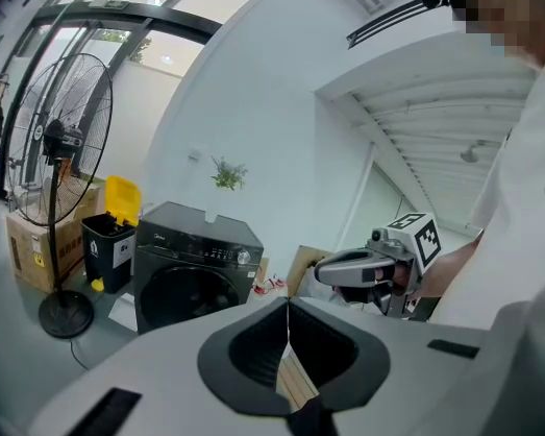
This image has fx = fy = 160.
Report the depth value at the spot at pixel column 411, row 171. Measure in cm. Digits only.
222.3
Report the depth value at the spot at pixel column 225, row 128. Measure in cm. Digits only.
123.5
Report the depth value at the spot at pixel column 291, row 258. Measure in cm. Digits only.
180.2
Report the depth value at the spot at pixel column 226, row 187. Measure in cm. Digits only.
86.2
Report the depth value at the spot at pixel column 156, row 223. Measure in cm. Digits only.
58.4
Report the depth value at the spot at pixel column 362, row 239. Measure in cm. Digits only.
238.2
